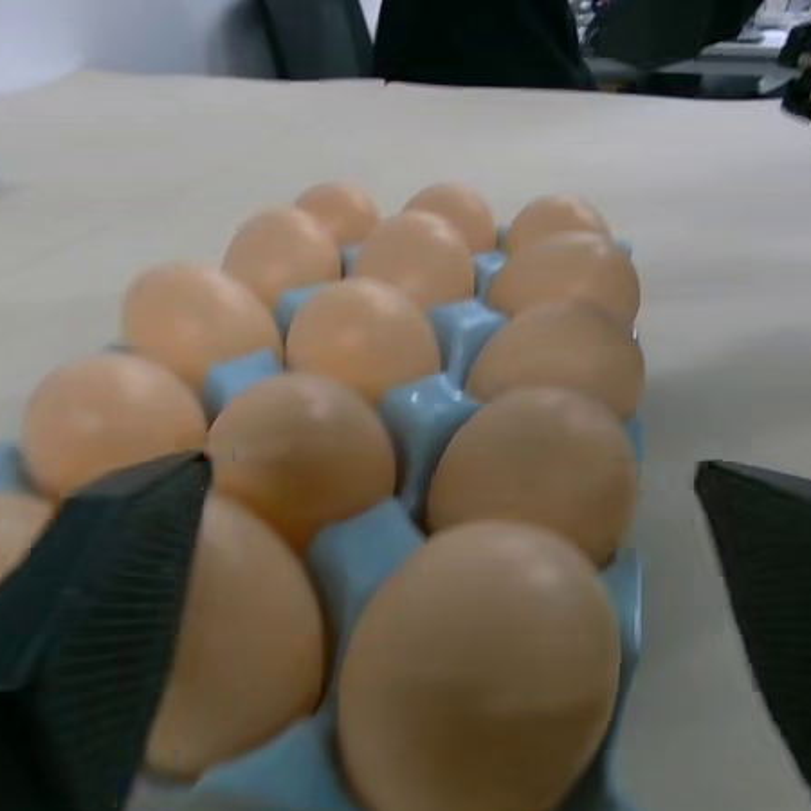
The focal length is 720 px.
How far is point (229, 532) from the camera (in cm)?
12.1
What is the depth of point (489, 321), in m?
0.209
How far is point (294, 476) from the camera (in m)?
0.142
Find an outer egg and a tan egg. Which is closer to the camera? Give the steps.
Outer egg: at (359, 334), depth ≈ 19.0 cm
Tan egg: at (483, 656), depth ≈ 9.7 cm
Comparison: 9.7 < 19.0
Closer to the camera: tan egg
